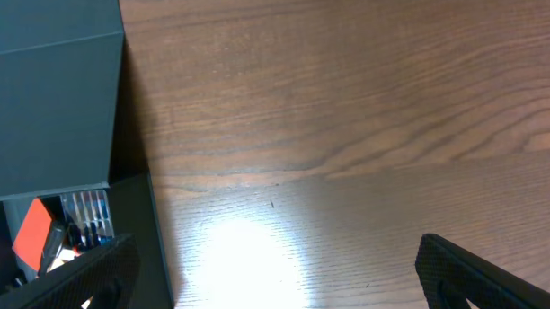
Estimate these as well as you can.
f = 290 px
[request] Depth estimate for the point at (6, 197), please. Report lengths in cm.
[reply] 28
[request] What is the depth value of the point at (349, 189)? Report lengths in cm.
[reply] 34
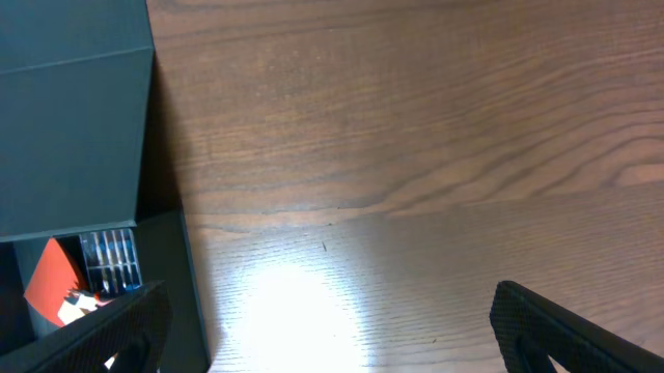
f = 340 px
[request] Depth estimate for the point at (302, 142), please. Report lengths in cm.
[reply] 34
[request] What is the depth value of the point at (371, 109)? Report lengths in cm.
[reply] 33
